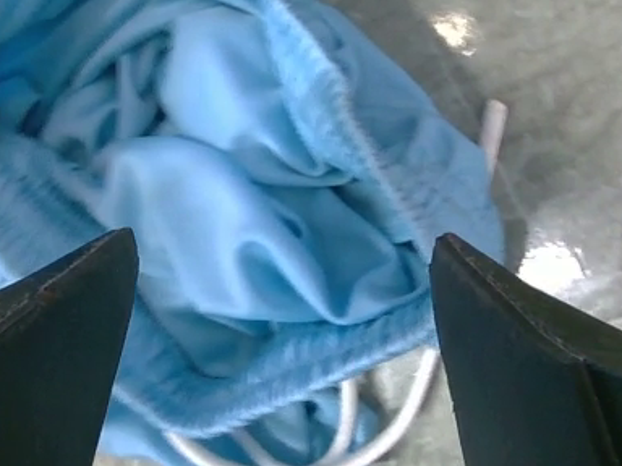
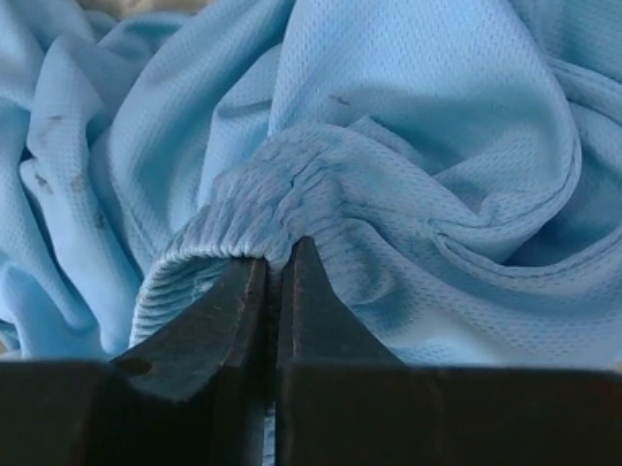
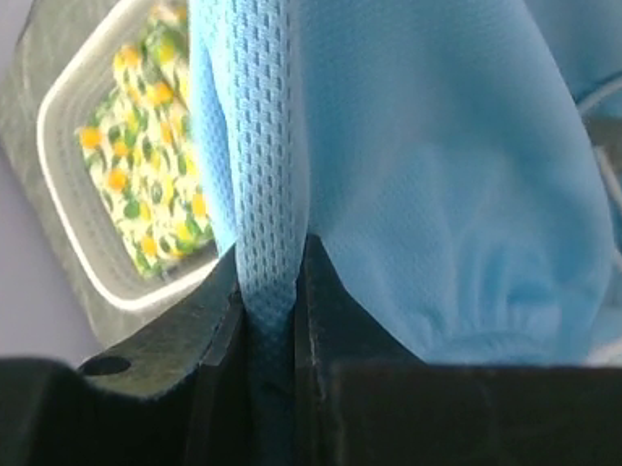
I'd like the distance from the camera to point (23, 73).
about 82.9 cm
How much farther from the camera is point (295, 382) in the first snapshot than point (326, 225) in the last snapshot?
6.7 cm
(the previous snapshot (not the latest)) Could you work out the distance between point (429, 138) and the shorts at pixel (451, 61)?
about 2.1 cm
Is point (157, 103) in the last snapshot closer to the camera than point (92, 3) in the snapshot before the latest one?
no
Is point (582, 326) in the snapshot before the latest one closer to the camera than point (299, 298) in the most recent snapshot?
no
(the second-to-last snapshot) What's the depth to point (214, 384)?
about 6.5 cm
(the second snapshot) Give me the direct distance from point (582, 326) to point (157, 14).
about 17.0 cm
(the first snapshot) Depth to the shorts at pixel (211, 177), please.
about 22.2 cm
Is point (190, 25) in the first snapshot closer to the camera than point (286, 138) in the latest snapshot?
no
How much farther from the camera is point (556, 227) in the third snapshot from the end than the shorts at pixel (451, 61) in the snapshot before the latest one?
5.9 cm
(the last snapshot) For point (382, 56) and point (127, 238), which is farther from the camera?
point (127, 238)
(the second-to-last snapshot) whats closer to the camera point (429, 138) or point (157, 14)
point (429, 138)
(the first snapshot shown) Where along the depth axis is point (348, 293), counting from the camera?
about 21.5 cm
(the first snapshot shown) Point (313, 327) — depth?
about 22.7 cm
